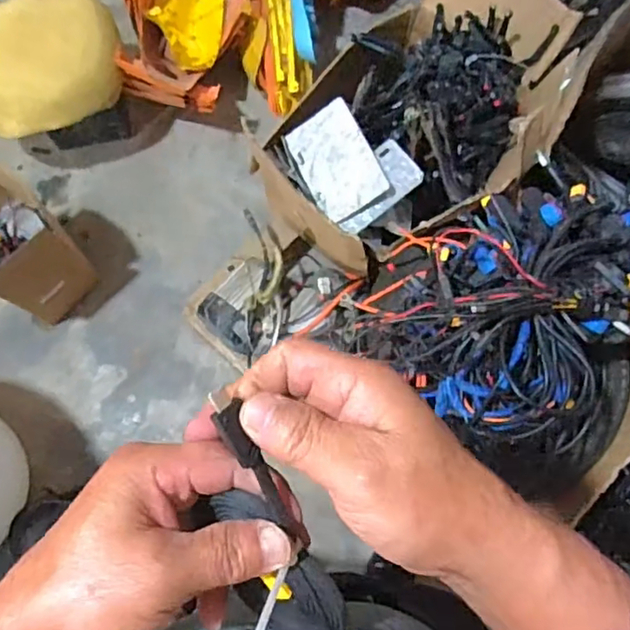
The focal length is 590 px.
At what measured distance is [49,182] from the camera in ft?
4.60

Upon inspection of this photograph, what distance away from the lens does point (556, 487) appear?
0.82 metres

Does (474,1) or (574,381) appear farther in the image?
(474,1)

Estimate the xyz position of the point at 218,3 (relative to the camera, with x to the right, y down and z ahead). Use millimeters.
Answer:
(-221, -709, 1358)

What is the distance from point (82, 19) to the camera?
1150 mm

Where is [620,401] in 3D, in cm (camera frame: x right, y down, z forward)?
(44.1, 12.7, 85.5)

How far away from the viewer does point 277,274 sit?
112.2 centimetres

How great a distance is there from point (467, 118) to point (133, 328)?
83.3 cm

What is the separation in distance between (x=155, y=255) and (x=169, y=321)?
6.53 inches

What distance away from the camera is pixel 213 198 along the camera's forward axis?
56.43 inches

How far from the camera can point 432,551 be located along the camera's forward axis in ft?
0.74

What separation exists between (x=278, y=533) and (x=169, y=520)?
4.8 centimetres

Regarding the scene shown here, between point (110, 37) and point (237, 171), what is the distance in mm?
391

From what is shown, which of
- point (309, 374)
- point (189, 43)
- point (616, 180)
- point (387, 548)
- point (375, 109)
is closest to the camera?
point (387, 548)

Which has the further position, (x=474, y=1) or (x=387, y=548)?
(x=474, y=1)

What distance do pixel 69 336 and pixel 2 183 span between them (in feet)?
1.17

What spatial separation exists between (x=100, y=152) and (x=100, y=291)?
0.36 metres

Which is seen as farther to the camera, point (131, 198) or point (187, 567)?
point (131, 198)

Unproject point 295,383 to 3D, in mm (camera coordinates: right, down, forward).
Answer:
(-9, 30, 256)

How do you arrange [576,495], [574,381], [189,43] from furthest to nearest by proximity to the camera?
[189,43] > [576,495] > [574,381]

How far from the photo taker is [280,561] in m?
0.25

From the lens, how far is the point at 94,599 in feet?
0.74

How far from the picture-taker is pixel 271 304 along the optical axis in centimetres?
112.0
